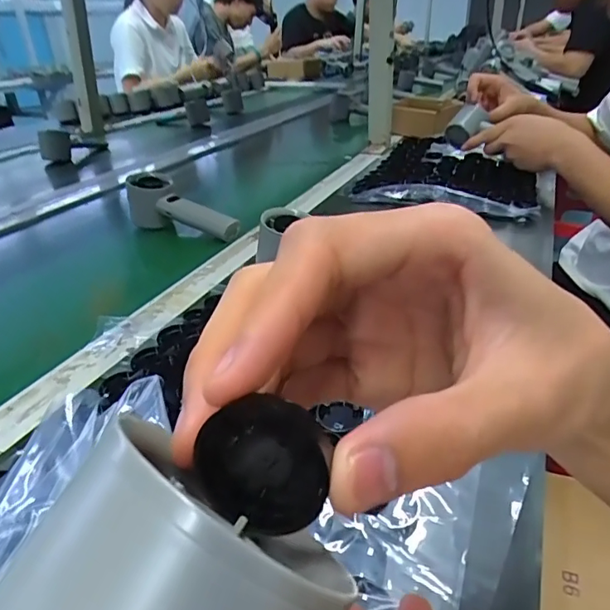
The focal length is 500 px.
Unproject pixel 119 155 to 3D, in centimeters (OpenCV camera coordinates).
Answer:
(-62.0, -50.1, 169.0)

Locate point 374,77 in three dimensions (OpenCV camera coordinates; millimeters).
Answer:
(135, -445, 986)

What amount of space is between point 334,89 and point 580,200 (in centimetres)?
133.1

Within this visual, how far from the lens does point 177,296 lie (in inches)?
18.99

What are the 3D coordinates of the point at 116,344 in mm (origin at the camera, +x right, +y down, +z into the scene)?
(-153, 32, 409)

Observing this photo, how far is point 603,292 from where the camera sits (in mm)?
767

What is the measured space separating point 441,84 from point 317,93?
722 mm

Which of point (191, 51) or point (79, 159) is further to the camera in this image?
point (191, 51)

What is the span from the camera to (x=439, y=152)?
0.885 m

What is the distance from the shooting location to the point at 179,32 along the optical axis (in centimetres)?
202.7

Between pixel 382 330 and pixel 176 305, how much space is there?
1.124 ft

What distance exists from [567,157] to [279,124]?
4.385 ft

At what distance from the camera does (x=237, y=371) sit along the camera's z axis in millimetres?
106

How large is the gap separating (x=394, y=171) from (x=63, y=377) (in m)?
0.643

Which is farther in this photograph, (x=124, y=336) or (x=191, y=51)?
(x=191, y=51)

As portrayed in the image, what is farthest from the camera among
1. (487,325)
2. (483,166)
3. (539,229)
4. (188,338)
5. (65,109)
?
(65,109)

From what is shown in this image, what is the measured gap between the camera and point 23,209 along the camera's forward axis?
1.023 meters

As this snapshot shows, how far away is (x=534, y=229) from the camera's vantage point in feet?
2.092

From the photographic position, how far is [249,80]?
201.1 cm

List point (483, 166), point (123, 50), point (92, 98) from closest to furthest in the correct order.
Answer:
1. point (483, 166)
2. point (92, 98)
3. point (123, 50)

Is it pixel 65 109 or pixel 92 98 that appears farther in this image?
pixel 65 109

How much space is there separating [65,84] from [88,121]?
0.632 feet

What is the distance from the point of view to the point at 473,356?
0.439 ft
